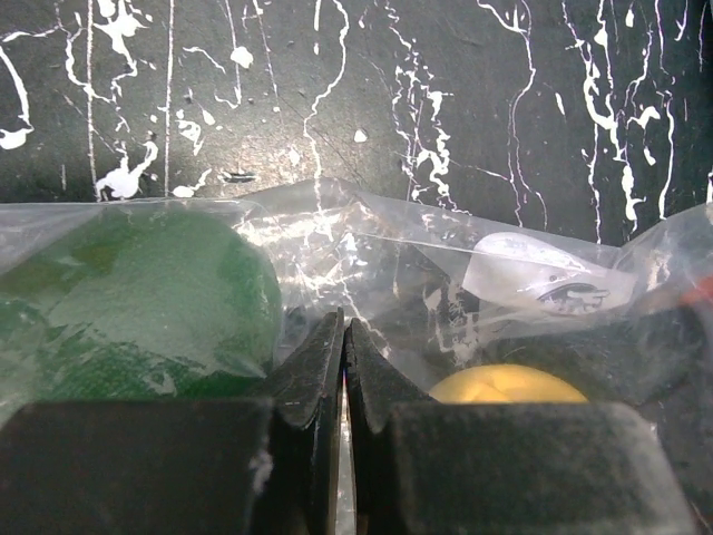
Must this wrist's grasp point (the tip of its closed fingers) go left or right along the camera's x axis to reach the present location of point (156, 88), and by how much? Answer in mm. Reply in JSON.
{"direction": "left", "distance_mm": 58}

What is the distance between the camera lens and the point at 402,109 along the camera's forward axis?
168 millimetres

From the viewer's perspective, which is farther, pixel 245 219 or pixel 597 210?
pixel 597 210

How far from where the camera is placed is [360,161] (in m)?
0.164

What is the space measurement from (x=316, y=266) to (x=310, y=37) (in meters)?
0.081

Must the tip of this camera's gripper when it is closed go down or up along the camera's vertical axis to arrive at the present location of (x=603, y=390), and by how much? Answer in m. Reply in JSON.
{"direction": "down", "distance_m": 0.030}

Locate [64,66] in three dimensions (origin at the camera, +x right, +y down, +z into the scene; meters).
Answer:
(-0.082, -0.059, 0.125)

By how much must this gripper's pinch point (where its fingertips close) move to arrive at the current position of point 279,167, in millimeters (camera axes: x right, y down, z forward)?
(-23, -55, 4)

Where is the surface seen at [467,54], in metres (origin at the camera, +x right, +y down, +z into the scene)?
(0.048, -0.088, 0.175)

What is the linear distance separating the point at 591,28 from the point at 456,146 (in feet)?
0.303

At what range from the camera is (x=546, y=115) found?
19.6 centimetres

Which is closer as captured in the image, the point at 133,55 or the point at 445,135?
the point at 133,55

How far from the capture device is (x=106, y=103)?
13.0 cm

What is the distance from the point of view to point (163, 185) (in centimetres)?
14.0

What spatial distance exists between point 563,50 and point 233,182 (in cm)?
15.9

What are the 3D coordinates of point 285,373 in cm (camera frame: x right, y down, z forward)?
(-1.3, 2.2, 9.2)

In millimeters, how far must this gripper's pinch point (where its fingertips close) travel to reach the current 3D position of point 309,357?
47

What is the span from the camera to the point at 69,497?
29 millimetres

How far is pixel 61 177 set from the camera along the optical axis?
0.128 metres

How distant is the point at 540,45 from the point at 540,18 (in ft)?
0.036

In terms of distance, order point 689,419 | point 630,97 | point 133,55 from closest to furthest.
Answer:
point 133,55 → point 689,419 → point 630,97

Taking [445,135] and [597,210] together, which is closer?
[445,135]

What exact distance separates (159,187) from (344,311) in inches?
3.13

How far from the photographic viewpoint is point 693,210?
9.61 inches

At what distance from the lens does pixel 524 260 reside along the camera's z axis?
19.9cm

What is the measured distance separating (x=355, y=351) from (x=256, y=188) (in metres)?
0.074

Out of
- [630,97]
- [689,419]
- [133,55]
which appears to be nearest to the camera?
[133,55]
